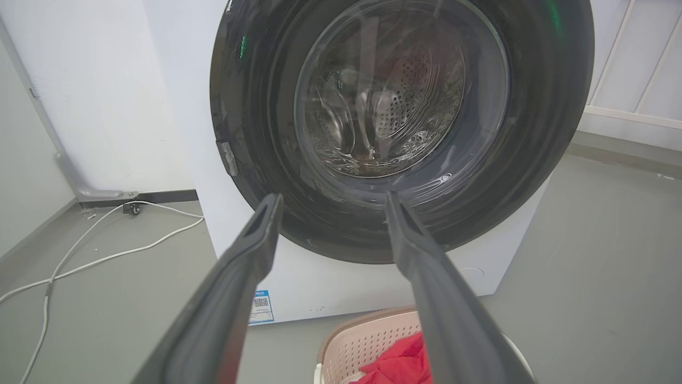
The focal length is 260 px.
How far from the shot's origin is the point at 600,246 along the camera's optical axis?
0.791 meters

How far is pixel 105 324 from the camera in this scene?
1.996ft

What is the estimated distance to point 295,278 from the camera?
0.513 meters

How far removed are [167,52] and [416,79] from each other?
0.333 metres

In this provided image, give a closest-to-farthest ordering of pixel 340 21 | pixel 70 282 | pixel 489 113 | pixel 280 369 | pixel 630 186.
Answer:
1. pixel 340 21
2. pixel 489 113
3. pixel 280 369
4. pixel 70 282
5. pixel 630 186

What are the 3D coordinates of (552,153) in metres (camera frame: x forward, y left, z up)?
(0.383, -0.320, 0.045)

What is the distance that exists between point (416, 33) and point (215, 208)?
15.21 inches

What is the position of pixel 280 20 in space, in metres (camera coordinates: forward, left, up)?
(0.278, 0.064, 0.176)

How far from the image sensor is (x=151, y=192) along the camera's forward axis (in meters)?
1.025

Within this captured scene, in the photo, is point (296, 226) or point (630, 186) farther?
point (630, 186)

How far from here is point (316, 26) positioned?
0.295 meters

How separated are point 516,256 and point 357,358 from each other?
58.4cm

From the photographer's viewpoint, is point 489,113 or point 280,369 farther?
point 280,369

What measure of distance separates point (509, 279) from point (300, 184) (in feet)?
2.179

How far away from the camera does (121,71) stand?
77.3 centimetres

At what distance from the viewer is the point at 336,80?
1.225 ft

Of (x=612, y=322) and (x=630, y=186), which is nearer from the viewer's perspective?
(x=612, y=322)

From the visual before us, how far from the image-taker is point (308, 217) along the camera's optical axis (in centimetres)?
40.8

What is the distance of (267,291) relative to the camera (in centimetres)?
52.1

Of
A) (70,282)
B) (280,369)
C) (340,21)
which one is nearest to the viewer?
(340,21)

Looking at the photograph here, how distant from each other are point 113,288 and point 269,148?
727 mm

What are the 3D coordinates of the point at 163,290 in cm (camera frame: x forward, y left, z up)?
(69.6, 48.0, -29.1)

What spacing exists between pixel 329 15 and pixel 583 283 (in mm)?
905
